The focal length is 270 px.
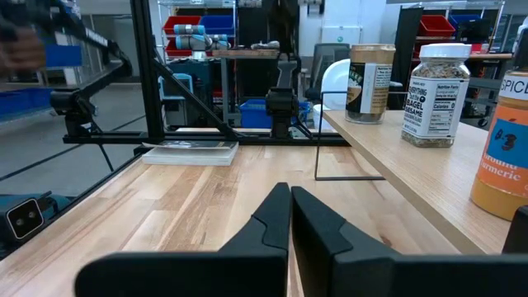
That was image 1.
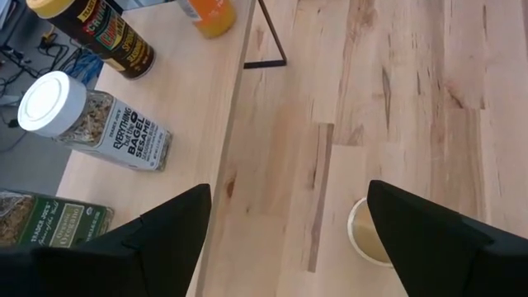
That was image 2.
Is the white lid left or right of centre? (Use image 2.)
Left.
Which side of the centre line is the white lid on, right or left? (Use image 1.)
Right.
